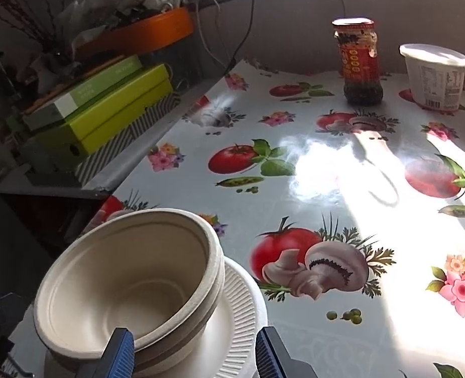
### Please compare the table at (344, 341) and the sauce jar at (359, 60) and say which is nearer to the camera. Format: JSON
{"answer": "table"}

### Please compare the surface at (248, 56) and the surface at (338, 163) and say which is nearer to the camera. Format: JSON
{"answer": "surface at (338, 163)"}

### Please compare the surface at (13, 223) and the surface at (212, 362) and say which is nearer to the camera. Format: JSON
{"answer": "surface at (212, 362)"}

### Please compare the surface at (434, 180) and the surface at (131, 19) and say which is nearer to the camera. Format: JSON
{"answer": "surface at (434, 180)"}

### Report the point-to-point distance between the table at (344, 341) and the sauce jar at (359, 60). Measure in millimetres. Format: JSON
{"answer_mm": 396}

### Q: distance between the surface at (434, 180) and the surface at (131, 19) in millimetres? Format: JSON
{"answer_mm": 665}

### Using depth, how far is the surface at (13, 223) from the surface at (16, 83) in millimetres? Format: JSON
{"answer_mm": 508}

